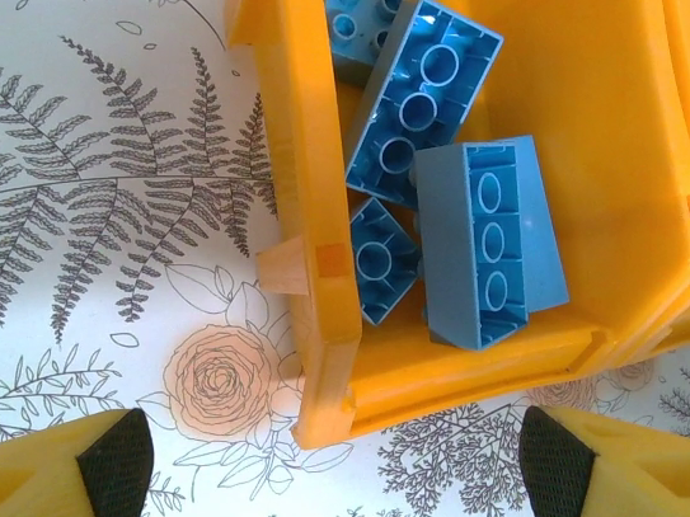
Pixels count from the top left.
Q1. Need the farther of the spot at <146, 299> and the orange-yellow bin at <310, 198> from the camera.
A1. the spot at <146, 299>

Q2. Measure how far the spot at <270, 244> and the orange-yellow bin at <310, 198> are from each other.
A2. approximately 7.8 centimetres

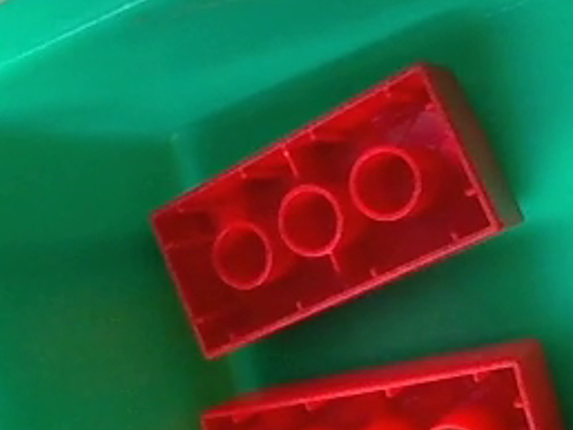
Q3. Need the farther of the spot at <509, 317> and the spot at <143, 41> from the camera.
A3. the spot at <509, 317>

Q4. Measure how far the spot at <547, 364> and the spot at <143, 41> are from each other.
A4. approximately 9.3 centimetres

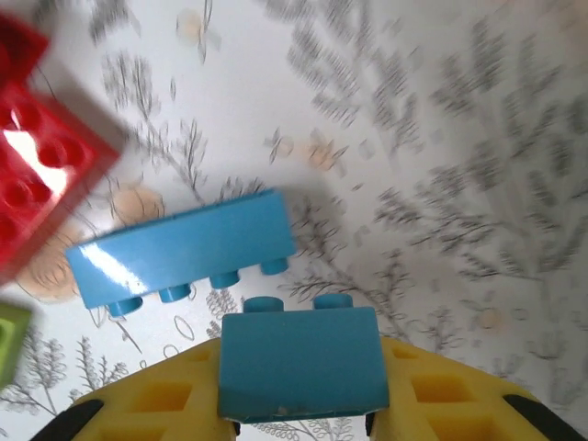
Q5. Need the farther of the small blue brick at <299, 364> and the spot at <479, 298> from the camera.
A5. the spot at <479, 298>

Q6. Measure how far the small blue brick at <299, 364> and the desk at <413, 138> are from each other.
A6. approximately 9.8 centimetres

